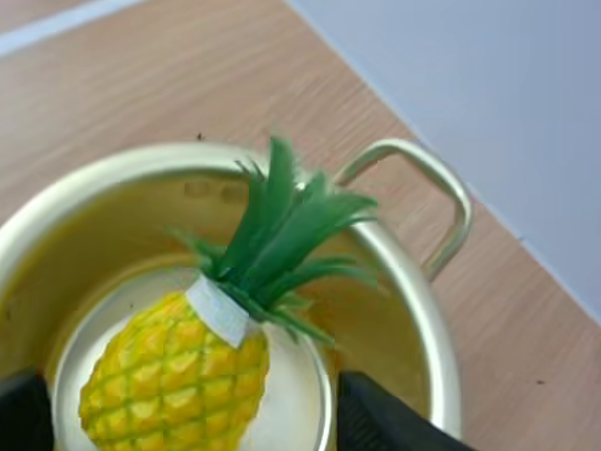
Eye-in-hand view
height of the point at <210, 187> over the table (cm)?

It's 6.5 cm up.

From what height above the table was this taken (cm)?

The camera is at 23.4 cm.

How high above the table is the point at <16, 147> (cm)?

Its height is 0.0 cm.

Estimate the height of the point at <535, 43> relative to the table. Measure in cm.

It's 8.9 cm up.

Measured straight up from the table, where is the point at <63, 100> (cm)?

It's 0.0 cm up.

